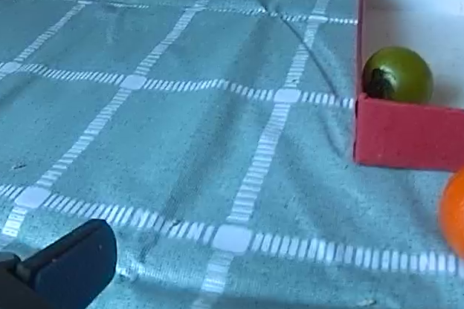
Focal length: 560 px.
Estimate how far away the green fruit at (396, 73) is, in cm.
27.2
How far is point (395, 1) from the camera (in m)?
0.384
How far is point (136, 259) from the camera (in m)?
0.189
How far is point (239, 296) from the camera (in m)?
0.177
